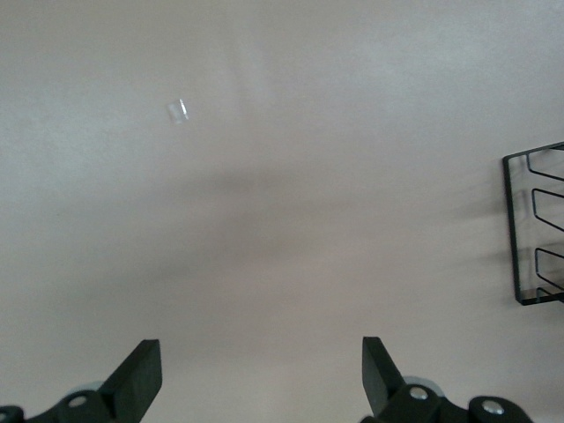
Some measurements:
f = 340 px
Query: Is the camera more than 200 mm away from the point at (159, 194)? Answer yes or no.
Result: yes
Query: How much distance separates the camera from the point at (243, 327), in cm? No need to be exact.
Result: 56 cm
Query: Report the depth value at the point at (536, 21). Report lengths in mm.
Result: 410 mm
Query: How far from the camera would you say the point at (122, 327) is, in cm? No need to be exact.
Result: 57 cm
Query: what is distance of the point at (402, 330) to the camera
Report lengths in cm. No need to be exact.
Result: 54 cm
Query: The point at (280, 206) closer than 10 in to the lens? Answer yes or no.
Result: no
